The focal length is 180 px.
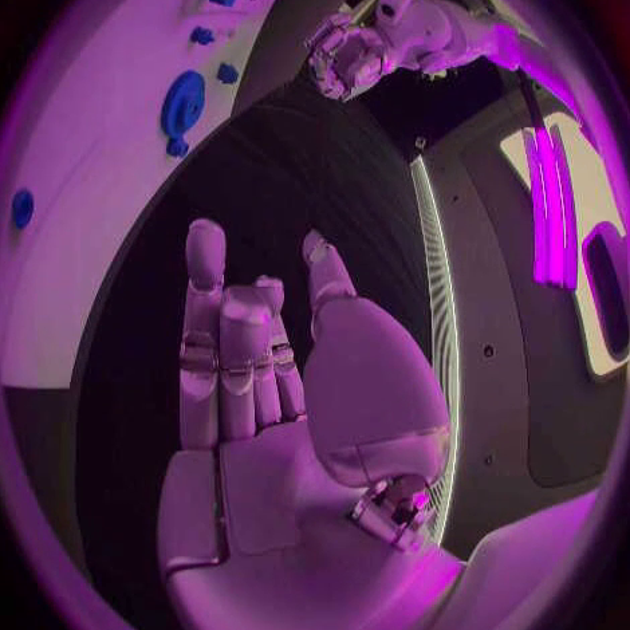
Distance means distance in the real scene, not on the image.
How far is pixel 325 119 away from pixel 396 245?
942 mm

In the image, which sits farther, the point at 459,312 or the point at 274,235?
the point at 459,312

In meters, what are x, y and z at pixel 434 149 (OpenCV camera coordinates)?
(1.773, -1.953, 1.859)

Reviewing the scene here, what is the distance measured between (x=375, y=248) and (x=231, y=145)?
2.859 feet

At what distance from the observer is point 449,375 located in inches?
46.99

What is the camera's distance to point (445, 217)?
1.600 meters

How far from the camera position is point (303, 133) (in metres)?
0.863

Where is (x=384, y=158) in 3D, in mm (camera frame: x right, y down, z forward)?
(718, -1296, 1514)

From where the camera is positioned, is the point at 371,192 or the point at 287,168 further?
the point at 371,192

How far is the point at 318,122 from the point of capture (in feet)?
3.239

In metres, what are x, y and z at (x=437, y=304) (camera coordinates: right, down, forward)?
(1.042, -0.069, 1.318)

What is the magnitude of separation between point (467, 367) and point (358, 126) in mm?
2031

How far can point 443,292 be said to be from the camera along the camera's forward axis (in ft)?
4.572

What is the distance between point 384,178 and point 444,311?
3.546 feet

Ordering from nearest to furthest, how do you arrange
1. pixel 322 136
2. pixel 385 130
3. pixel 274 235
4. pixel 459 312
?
1. pixel 274 235
2. pixel 322 136
3. pixel 459 312
4. pixel 385 130

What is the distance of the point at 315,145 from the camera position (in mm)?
900

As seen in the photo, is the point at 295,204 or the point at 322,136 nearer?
the point at 295,204

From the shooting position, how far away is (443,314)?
132.4cm

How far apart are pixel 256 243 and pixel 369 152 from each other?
1.434 m

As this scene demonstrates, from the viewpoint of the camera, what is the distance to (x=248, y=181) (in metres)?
0.592

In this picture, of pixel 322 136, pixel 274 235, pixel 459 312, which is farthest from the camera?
pixel 459 312

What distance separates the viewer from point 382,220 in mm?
1142

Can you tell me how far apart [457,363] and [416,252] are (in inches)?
33.32
